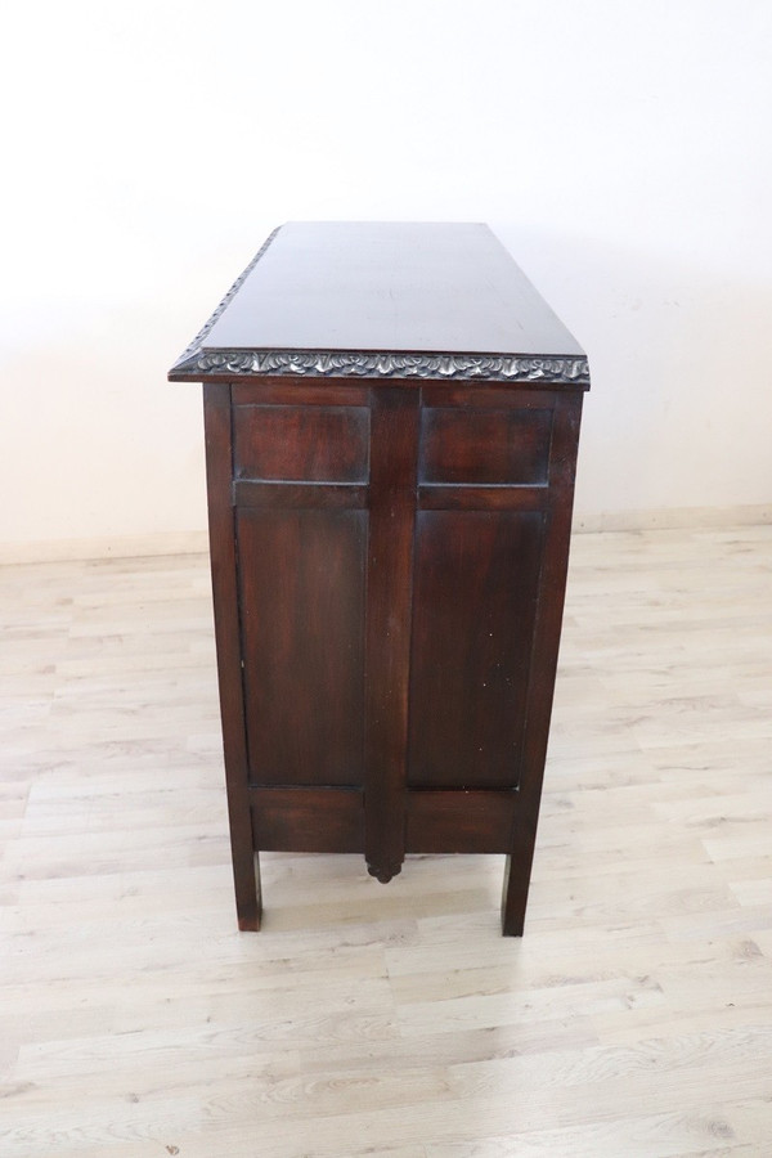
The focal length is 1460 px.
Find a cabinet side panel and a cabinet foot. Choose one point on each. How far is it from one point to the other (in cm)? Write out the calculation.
Cabinet side panel: at (304, 642), depth ≈ 235.5 cm
Cabinet foot: at (248, 894), depth ≈ 258.1 cm
Difference in the image plane ≈ 46.7 cm
Depth difference = 258.1 - 235.5 = 22.6 cm
Straight-line distance = √(difference in the image plane² + depth difference²) = √(46.7² + 22.6²) = 51.9 cm
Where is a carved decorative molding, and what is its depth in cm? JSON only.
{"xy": [367, 360], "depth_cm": 211.9}
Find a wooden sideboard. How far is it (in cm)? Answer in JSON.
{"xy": [385, 547], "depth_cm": 225.8}
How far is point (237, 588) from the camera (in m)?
2.306
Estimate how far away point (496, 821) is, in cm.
252.0
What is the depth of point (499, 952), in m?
2.591
